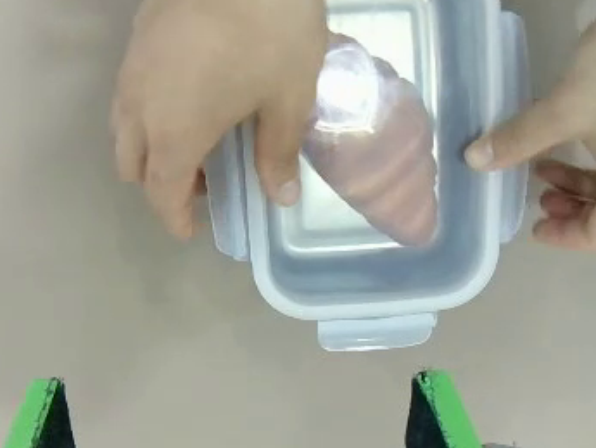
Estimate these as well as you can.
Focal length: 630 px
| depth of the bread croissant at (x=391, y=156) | 321 mm |
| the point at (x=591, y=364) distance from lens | 426 mm |
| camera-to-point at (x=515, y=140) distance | 291 mm |
